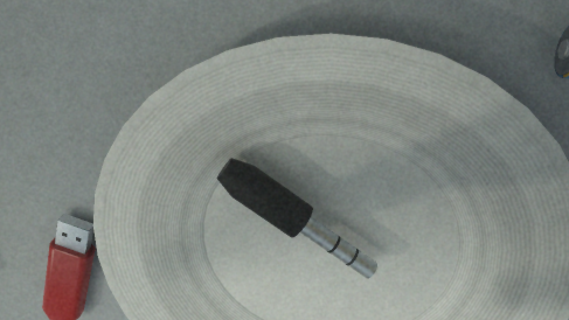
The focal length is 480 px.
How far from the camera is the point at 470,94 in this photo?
0.403 ft

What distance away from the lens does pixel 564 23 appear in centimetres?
12.7

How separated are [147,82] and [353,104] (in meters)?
0.065

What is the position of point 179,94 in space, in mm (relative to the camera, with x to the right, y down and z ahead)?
(-29, -18, 133)

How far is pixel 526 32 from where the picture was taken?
0.129 meters

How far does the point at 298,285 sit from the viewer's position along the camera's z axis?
17.7 centimetres

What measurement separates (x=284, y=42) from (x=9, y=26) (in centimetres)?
8.9

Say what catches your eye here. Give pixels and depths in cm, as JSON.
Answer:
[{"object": "plate", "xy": [369, 174], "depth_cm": 15.1}, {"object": "plug", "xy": [289, 213], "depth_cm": 14.6}]

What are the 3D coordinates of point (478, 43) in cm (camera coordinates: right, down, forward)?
(5.3, -3.2, 13.2)

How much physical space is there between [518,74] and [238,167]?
84 mm

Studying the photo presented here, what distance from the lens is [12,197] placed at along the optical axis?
0.591 ft

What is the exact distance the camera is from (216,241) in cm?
17.2

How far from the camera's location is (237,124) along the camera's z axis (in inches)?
5.57

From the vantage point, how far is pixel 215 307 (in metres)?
0.183
